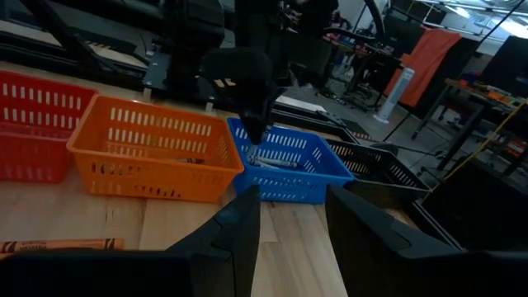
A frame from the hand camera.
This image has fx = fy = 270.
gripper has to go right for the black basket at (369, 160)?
Yes
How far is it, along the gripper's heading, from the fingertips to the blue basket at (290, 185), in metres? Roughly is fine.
0.19 metres or so.
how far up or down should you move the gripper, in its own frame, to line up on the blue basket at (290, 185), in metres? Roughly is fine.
The TCP, moving up or down in gripper coordinates to center on the blue basket at (290, 185), needs to go 0.10 metres down.
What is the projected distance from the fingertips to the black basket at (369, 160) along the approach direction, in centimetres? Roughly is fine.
Approx. 35 centimetres.
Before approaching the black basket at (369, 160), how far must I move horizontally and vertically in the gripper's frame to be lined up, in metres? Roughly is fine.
It's 0.17 metres to the right and 0.13 metres down in the gripper's frame.
